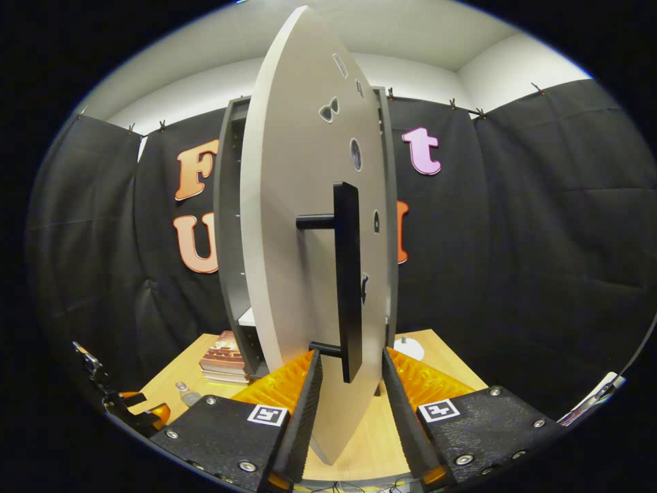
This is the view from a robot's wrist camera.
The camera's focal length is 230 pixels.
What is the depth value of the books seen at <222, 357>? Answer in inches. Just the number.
22.2
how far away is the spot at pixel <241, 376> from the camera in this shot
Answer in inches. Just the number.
21.0
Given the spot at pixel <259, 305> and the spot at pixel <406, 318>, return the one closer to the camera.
spot at pixel <259, 305>
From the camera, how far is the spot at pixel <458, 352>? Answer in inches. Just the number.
37.6
